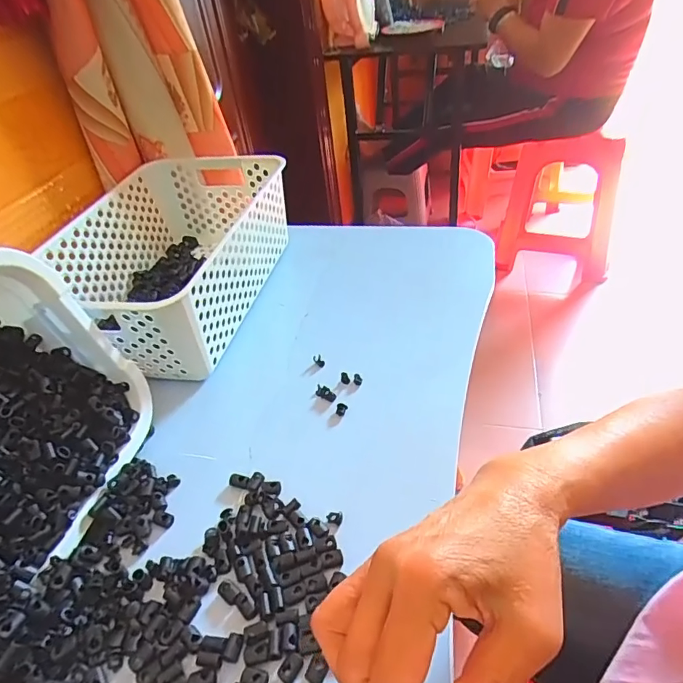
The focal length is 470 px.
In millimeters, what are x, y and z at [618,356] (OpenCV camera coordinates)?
(1006, 54, 1701)

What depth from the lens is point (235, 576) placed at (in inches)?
12.66

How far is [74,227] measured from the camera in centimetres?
51.5

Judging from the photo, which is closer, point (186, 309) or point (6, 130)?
point (186, 309)

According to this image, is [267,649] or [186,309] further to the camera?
[186,309]

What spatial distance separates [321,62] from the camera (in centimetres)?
128.8

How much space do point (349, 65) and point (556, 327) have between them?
1055 mm

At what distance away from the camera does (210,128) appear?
2.005 ft

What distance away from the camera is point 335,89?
1.364 metres

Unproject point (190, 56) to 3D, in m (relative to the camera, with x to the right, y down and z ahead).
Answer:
(-0.179, -0.337, 0.554)

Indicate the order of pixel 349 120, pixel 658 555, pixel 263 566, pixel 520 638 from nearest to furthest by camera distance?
pixel 520 638, pixel 263 566, pixel 658 555, pixel 349 120

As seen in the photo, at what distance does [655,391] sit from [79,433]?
1961mm

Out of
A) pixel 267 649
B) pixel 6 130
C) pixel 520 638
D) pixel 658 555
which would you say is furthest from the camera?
pixel 6 130

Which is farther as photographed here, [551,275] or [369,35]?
[551,275]

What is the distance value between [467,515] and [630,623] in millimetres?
265

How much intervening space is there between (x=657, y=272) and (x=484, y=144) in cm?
84.0

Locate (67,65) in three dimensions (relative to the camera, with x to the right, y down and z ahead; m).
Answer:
(-0.295, -0.297, 0.504)

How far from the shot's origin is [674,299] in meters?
1.715

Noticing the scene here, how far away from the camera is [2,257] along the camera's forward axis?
0.333m

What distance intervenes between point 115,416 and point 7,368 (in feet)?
0.290

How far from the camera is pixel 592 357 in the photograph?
1.668 metres

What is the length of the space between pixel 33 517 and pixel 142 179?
0.433m

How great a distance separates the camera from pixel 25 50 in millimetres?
473
